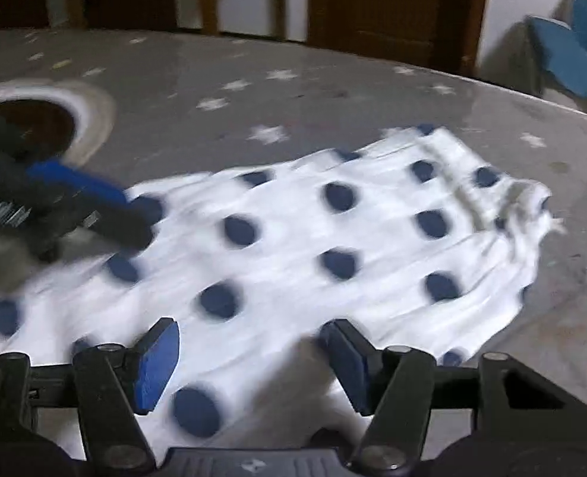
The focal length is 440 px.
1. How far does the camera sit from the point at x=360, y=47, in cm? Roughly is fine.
Around 222 centimetres.
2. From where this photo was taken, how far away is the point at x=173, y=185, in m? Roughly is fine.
0.23 metres.
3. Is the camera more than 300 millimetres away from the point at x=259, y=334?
no
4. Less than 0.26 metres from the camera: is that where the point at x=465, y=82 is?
no
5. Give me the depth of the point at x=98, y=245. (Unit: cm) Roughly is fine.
Its depth is about 20 centimetres.
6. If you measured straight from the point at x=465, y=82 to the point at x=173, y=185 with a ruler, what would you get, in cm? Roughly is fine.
Roughly 34 centimetres in a straight line.
